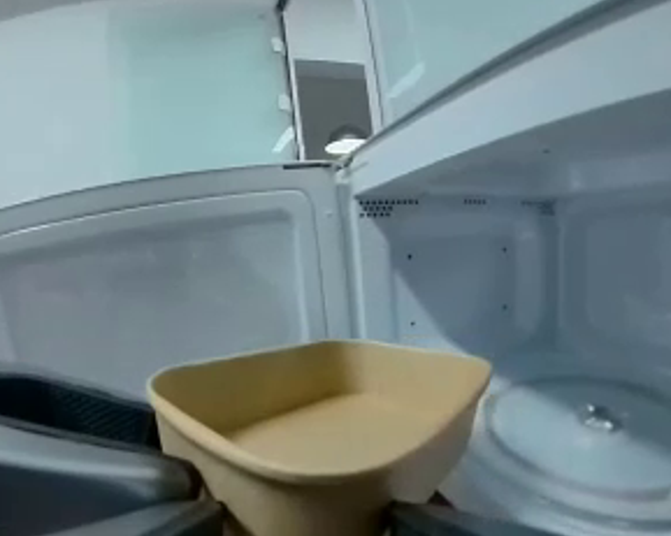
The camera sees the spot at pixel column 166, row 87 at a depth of one hundred fifty-nine centimetres.
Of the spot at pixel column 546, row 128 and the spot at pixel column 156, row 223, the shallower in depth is the spot at pixel column 546, row 128.
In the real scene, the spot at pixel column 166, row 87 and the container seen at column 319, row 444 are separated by one hundred ninety-four centimetres, point to point.
